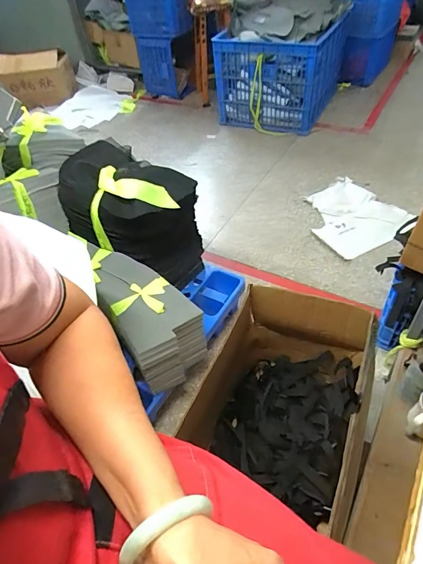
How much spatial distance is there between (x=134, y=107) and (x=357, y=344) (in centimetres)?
232.6

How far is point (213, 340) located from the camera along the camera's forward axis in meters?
1.343

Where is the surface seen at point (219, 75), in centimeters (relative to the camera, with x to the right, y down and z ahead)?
(4.8, -118.2, 216.9)

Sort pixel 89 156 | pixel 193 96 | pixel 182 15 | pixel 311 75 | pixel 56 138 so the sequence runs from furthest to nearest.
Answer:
pixel 193 96 → pixel 182 15 → pixel 311 75 → pixel 56 138 → pixel 89 156

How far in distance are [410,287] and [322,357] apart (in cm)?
30.7

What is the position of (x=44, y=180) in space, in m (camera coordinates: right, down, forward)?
(-0.518, -0.314, 1.173)

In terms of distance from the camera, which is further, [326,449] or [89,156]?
[89,156]

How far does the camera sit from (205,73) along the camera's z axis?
2.433 m

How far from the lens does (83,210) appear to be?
1.125 m

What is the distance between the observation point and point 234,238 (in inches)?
67.24

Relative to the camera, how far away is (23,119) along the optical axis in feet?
4.181

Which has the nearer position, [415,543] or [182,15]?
[415,543]

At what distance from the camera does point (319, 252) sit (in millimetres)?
1576

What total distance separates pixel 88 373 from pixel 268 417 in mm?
777

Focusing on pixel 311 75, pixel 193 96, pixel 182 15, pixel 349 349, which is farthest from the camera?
pixel 193 96

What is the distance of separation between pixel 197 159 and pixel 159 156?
9.92 inches

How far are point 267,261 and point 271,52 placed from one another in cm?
119.0

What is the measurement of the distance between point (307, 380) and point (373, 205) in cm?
103.1

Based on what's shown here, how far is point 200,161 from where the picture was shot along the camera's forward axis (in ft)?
7.049

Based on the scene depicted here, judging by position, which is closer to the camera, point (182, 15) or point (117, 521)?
point (117, 521)

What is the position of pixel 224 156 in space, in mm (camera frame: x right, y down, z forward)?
(74, -714, 2162)

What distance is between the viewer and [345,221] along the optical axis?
169.0 centimetres

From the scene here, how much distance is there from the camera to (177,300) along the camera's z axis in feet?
3.353
